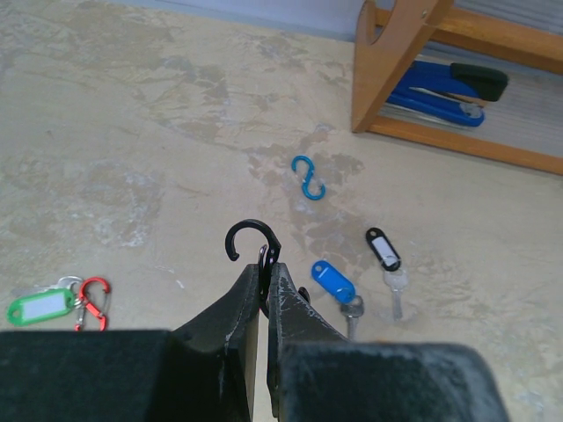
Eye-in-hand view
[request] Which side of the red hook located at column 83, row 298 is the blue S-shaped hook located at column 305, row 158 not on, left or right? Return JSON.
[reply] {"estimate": "left"}
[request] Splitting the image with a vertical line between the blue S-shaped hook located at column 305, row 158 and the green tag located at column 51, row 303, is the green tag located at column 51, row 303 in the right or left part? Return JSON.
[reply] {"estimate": "left"}
